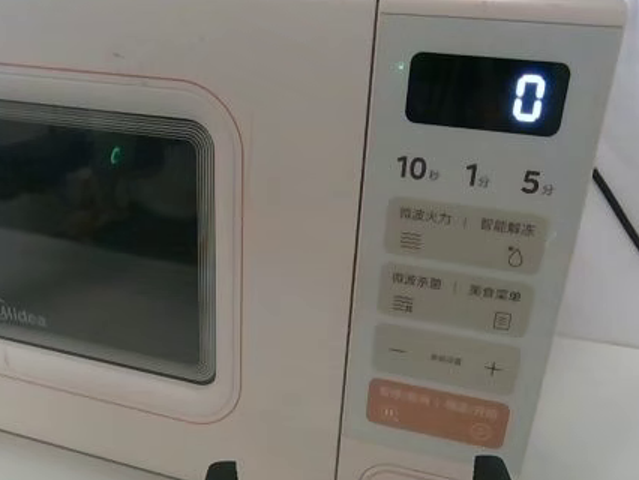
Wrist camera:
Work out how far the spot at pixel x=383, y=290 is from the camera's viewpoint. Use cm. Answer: Around 23.9 centimetres.
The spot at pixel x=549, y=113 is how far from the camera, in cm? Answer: Around 20.3 centimetres.
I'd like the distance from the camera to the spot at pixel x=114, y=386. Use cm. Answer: Around 30.3 centimetres.
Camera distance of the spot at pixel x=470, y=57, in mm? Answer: Around 205 millimetres.
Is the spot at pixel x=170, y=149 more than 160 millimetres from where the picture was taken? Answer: Yes.
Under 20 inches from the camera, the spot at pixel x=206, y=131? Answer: Yes.
